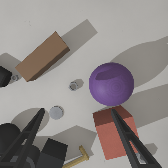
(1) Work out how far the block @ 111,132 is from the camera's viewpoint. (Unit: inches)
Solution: Around 5.8 inches.
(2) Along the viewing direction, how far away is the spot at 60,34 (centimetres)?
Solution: That's 17.9 centimetres.
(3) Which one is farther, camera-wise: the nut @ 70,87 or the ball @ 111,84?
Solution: The nut sits farther back.
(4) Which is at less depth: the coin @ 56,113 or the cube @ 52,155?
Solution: Going with the cube.
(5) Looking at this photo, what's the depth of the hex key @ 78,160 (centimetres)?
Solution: 19.7 centimetres, roughly.
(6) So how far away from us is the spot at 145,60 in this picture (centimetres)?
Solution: 18.4 centimetres.
